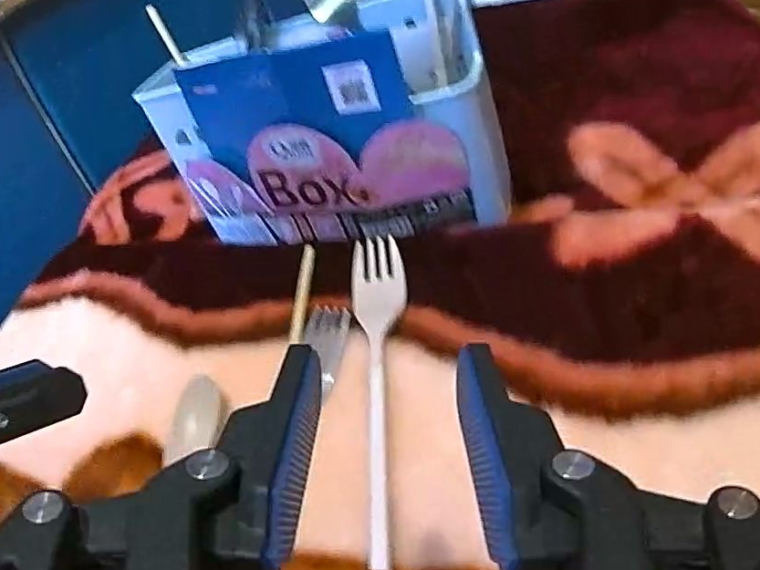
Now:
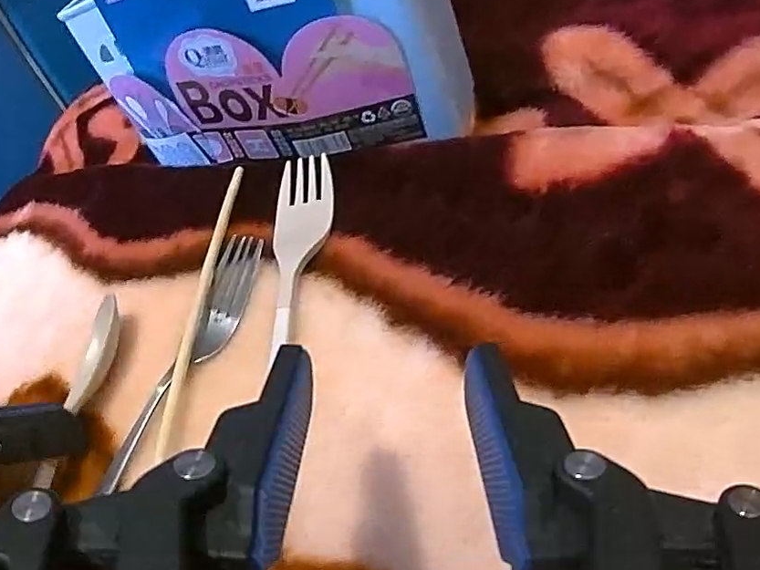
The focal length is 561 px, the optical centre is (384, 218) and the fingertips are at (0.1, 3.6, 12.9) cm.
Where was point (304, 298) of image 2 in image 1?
[391, 360]
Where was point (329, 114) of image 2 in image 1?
[397, 203]
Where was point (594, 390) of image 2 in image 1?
[636, 417]
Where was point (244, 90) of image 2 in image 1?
[323, 180]
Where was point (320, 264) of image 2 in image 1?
[401, 331]
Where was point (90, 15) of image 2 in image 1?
[173, 101]
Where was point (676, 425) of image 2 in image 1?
[699, 439]
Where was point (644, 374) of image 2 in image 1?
[674, 402]
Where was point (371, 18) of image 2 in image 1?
[440, 123]
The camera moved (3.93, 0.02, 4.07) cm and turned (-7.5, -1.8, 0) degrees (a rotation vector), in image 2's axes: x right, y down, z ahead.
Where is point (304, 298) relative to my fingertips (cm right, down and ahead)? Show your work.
In image 1: (391, 360)
Lens distortion: small
Without the rotation = (391, 360) rotated by (7.5, 1.8, 0) degrees = (408, 284)
Shift in x = 408 - 304 = 104 px
Pixels from centre = 408 - 384 = 24 px
Depth = (focal length · move right - pixels from centre · move ahead) / shift = (561 · 3.93 - 24 · 4.07) / 104 = (2204.73 - 97.68) / 104 = 2107.05 / 104 = 20.3 cm
Right of the camera = (x - centre x) · depth / focal length = (304 - 384) · 20.3 / 561 = -2.9 cm
Down from the camera = (y - centre y) · depth / focal length = (298 - 218) · 20.3 / 561 = 2.9 cm
From the fingertips = (right, down, depth) - fingertips = (-2.9, 2.9, 20.3) - (0.1, 3.6, 12.9) = (-3.0, -0.7, 7.4) cm
Would closing now pinch that exact spot? no
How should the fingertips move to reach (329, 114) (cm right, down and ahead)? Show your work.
In image 1: (397, 203)
Lens distortion: small
Without the rotation = (397, 203) rotated by (7.5, 1.8, 0) degrees = (415, 129)
Shift in x = 415 - 329 = 86 px
Pixels from centre = 415 - 384 = 31 px
Depth = (focal length · move right - pixels from centre · move ahead) / shift = (561 · 3.93 - 31 · 4.07) / 86 = (2204.73 - 126.17) / 86 = 2078.56 / 86 = 24.2 cm
Right of the camera = (x - centre x) · depth / focal length = (329 - 384) · 24.2 / 561 = -2.4 cm
Down from the camera = (y - centre y) · depth / focal length = (114 - 218) · 24.2 / 561 = -4.5 cm
From the fingertips = (right, down, depth) - fingertips = (-2.4, -4.5, 24.2) - (0.1, 3.6, 12.9) = (-2.5, -8.1, 11.3) cm
Would closing now pinch that exact spot? no
